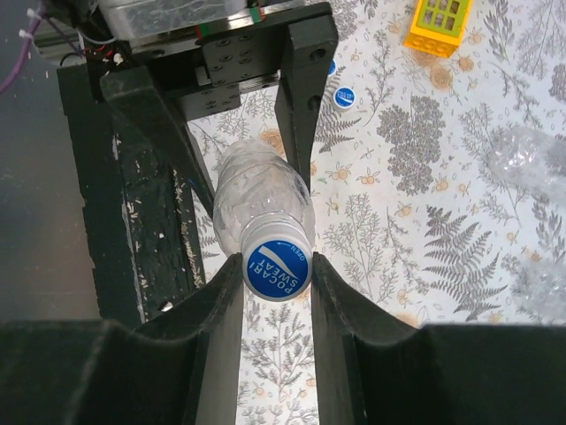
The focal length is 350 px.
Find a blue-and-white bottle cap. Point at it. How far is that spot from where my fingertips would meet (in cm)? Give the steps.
Where the fingertips would meet: at (280, 261), depth ≈ 14.9 cm
Blue-and-white bottle cap: at (345, 96), depth ≈ 44.0 cm
Forward = object depth - fingertip depth = 44.0 - 14.9 = 29.1 cm
Right of the fingertips ≈ 8.0 cm
Down from the fingertips ≈ -17.0 cm
Straight-line distance = √(forward² + right² + down²) = √(29.1² + 8.0² + (-17.0)²) = 34.6 cm
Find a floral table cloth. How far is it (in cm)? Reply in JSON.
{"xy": [423, 230], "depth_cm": 44.7}
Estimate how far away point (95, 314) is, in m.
0.44
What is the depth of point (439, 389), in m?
0.03
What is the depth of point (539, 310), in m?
0.44
